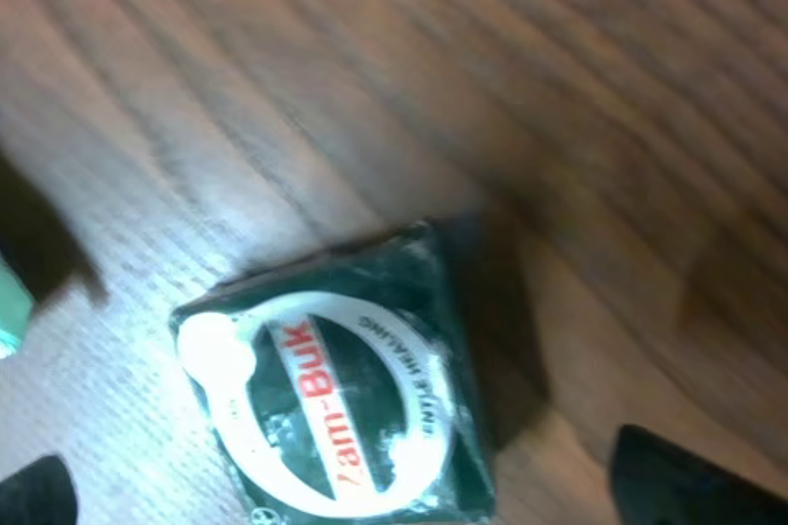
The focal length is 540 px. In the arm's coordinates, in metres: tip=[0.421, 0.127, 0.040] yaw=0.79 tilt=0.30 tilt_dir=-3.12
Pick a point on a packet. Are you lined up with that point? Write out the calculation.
Packet: at (321, 351)
Going straight down, the gripper lands at: (349, 427)
Gap right in the picture ≈ -0.007 m
Gap up in the picture ≈ 0.017 m
Picture right, in the arm's axes = (cos(yaw), sin(yaw)) = (cos(0.79), sin(0.79)) = (0.704, 0.710)
Picture up, in the arm's axes = (-sin(yaw), cos(yaw)) = (-0.710, 0.704)
Move = gap right * picture right + gap up * picture up = -0.007 * (0.704, 0.710) + 0.017 * (-0.710, 0.704) = (-0.017, 0.007) m
New position = tip + move = (0.421, 0.127) + (-0.017, 0.007) = (0.404, 0.134) m
Length of the move = sqrt((-0.017)^2 + 0.007^2) = 0.018 m
Lined up (within 0.02 m)? 0.018 < 0.02, so yes
